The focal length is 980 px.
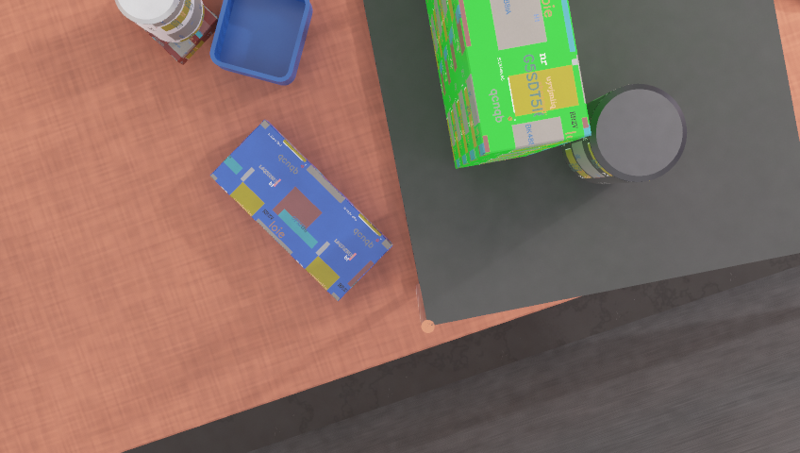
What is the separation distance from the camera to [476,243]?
777 mm

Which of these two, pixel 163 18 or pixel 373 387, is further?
pixel 373 387

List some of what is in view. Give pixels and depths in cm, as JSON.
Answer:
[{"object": "can", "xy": [629, 137], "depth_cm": 65.3}]

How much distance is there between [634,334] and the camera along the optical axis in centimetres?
164.0

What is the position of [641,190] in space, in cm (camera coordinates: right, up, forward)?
(19.2, 2.9, 77.6)

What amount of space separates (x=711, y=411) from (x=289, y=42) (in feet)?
2.08

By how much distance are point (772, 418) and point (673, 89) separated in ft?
1.43

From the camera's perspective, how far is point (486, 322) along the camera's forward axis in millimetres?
1108

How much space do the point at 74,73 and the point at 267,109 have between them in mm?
221

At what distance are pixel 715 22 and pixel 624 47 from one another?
75mm

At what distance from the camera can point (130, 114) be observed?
110.1 cm

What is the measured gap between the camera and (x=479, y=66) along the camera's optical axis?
0.51 metres

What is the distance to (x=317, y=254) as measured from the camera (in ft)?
3.51

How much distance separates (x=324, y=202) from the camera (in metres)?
1.07

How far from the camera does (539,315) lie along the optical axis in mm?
1746

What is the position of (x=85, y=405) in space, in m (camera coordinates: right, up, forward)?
(-0.358, -0.203, 1.111)

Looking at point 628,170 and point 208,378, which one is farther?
point 208,378

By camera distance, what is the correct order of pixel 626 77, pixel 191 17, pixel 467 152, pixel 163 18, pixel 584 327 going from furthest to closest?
pixel 584 327, pixel 191 17, pixel 163 18, pixel 626 77, pixel 467 152
